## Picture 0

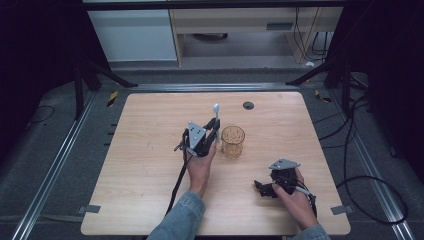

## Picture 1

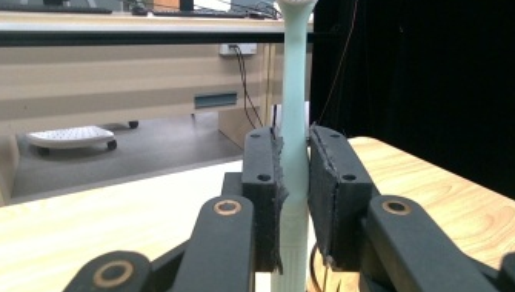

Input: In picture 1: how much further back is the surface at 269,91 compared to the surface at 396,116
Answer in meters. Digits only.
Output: 0.25
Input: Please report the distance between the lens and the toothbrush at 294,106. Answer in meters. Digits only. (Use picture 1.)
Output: 0.11
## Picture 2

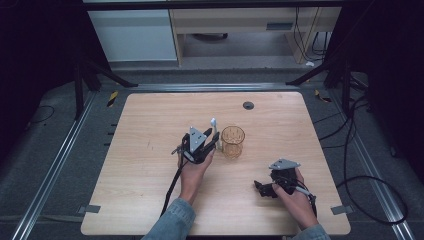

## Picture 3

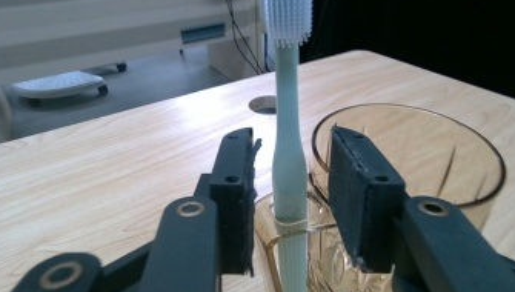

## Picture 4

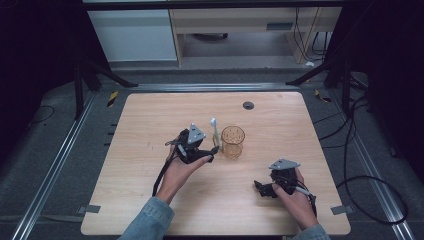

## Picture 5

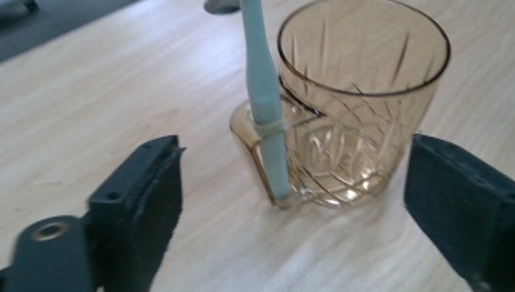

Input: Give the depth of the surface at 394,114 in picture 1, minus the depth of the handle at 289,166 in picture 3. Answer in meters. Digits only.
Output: 1.32
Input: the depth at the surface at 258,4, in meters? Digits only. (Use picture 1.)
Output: 1.85
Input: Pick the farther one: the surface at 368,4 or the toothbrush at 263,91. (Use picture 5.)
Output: surface at 368,4
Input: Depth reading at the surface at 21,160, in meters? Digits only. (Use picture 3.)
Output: 0.32
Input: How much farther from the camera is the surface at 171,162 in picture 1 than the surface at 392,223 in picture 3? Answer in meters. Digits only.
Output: 1.73
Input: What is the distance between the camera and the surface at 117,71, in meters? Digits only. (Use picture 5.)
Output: 0.31
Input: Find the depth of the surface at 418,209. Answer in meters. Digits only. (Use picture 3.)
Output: 0.07
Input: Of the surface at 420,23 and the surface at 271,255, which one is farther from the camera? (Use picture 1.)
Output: surface at 420,23
